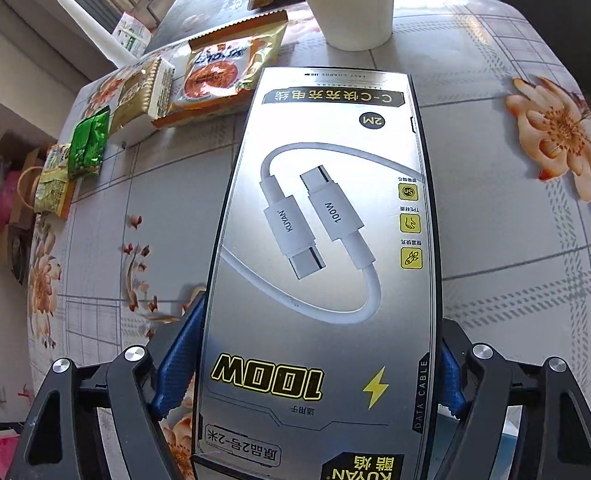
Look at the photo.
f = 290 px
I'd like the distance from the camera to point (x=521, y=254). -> I'd estimate 3.7 inches.
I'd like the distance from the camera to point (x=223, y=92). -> I'd estimate 5.9 inches.
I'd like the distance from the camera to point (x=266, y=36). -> I'd estimate 6.2 inches.
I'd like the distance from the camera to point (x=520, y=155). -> I'd estimate 4.1 inches.
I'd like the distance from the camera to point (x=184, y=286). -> I'd estimate 5.7 inches.
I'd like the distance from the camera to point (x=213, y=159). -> I'd estimate 6.3 inches.
